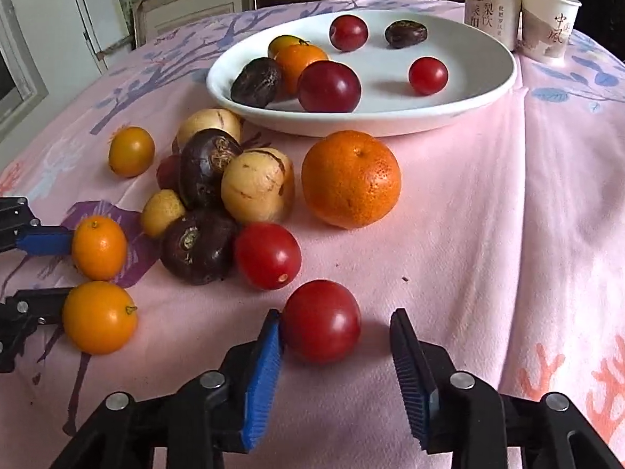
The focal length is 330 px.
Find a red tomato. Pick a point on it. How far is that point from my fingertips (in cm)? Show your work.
Where the fingertips would meet: at (341, 326), depth ≈ 12.9 cm
Red tomato: at (321, 320), depth ≈ 10.8 cm
Forward = object depth − fingertip depth = 10.8 − 12.9 = -2.1 cm
Right of the fingertips ≈ -0.7 cm
Down from the fingertips ≈ -0.8 cm
Straight-line distance = √(forward² + right² + down²) = √((-2.1)² + (-0.7)² + (-0.8)²) = 2.4 cm
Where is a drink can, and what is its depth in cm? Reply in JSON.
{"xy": [491, 8], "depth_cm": 25.5}
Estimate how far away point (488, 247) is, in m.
0.143
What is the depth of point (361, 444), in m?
0.098
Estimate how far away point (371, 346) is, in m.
0.122
